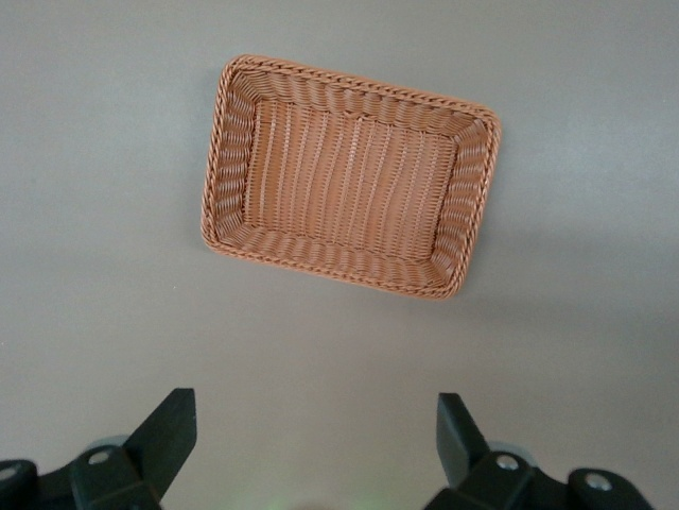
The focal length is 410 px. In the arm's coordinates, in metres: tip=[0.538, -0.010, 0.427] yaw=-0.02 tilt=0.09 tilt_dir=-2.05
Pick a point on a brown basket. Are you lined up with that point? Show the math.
Brown basket: pixel (345, 177)
Spot straight below the gripper: (346, 256)
Offset right in the picture ≈ -0.001 m
Offset up in the picture ≈ 0.106 m
Picture right, in the arm's axes = (cos(yaw), sin(yaw)) = (cos(-0.02), sin(-0.02)) = (1.000, -0.020)
Picture up, in the arm's axes = (-sin(yaw), cos(yaw)) = (0.020, 1.000)
Move = offset right × picture right + offset up × picture up = -0.001 × (1.000, -0.020) + 0.106 × (0.020, 1.000) = (0.001, 0.106) m
Target = tip + move = (0.538, -0.010) + (0.001, 0.106) = (0.539, 0.096) m
Length of the move = √(0.001² + 0.106²) = 0.106 m
Lined up (within 0.02 m)? 0.106 ≥ 0.02, so no
